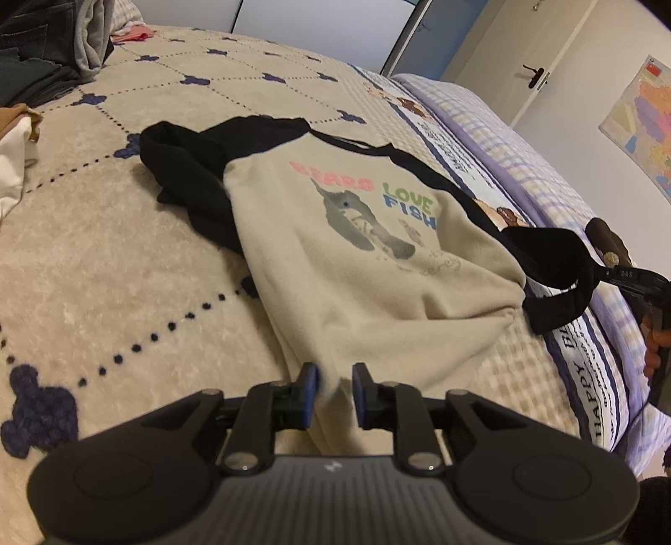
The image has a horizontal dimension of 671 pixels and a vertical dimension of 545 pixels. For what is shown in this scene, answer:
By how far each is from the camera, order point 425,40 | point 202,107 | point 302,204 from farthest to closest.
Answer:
point 425,40, point 202,107, point 302,204

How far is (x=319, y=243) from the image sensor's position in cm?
22.0

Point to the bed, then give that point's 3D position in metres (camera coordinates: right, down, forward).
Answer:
[105,260], at (-0.160, -0.025, 0.176)

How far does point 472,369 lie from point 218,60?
2.563 ft

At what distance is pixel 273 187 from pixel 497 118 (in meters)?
1.315

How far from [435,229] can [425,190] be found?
81mm

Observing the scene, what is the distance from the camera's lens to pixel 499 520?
3.9cm

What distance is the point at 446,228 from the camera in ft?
1.151

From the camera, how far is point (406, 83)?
1.066 metres

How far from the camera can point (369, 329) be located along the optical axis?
0.194 metres

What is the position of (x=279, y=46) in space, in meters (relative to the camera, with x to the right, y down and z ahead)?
(-0.197, -0.910, 0.862)

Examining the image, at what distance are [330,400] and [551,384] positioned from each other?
288mm

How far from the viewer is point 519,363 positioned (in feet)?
0.938

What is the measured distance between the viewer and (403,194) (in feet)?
1.238

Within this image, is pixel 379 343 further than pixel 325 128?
No

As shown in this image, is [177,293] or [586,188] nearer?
[177,293]

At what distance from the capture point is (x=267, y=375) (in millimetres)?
181

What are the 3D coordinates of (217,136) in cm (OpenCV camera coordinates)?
(-12.6, -17.3, 29.0)
